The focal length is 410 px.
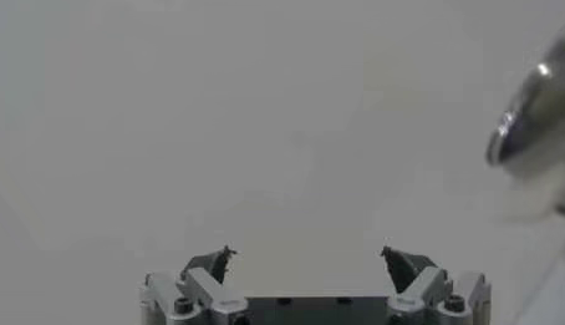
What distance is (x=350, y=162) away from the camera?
64.9cm

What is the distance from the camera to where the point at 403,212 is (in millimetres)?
640

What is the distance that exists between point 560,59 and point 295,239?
424mm

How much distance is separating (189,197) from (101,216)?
14.4 centimetres

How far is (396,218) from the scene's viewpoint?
0.640 m

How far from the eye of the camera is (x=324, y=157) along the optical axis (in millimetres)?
651

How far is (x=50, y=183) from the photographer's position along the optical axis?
0.656m

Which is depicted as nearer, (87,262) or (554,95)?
(554,95)

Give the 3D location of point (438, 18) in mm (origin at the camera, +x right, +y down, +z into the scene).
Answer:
(256, -236, 666)

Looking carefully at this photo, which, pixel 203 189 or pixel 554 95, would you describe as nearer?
pixel 554 95

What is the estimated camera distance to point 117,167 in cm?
65.6

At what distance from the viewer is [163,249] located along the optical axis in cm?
64.8

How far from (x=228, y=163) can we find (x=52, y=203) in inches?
11.37

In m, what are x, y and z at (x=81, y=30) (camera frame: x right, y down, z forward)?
(-0.333, -0.217, 0.675)

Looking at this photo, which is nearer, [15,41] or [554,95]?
[554,95]

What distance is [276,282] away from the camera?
643mm

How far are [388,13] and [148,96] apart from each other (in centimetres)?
41.6

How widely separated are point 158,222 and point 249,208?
14.6cm

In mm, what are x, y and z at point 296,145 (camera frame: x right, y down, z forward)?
(22, -27, 654)

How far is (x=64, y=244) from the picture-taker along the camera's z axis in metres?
0.650

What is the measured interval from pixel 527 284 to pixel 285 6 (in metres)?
0.582
